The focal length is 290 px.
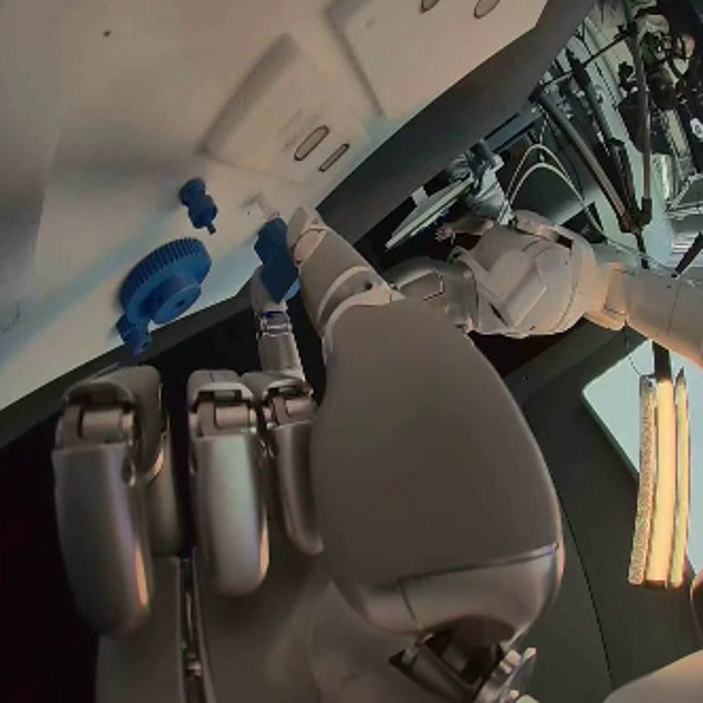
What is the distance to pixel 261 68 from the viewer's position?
0.081 m

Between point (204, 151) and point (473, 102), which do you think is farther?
point (473, 102)

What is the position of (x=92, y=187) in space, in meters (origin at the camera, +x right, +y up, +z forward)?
(-0.087, 0.044, 0.065)

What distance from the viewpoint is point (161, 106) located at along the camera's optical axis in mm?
65

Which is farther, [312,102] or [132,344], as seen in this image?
[132,344]

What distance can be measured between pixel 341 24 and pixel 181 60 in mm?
60

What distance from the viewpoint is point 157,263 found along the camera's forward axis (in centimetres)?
13.1

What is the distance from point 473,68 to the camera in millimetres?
188

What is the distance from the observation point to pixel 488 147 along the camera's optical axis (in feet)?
3.453

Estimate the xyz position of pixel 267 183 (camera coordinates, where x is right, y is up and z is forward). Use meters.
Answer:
(-0.052, 0.085, 0.162)

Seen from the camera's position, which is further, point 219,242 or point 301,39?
point 219,242

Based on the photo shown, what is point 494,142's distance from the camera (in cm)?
103.5

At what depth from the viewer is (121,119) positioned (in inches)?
2.21

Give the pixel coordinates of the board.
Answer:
(261, 7)

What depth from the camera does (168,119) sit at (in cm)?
7.2

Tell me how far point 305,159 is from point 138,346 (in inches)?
5.83

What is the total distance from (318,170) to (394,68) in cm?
7.7

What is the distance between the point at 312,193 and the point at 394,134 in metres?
0.087
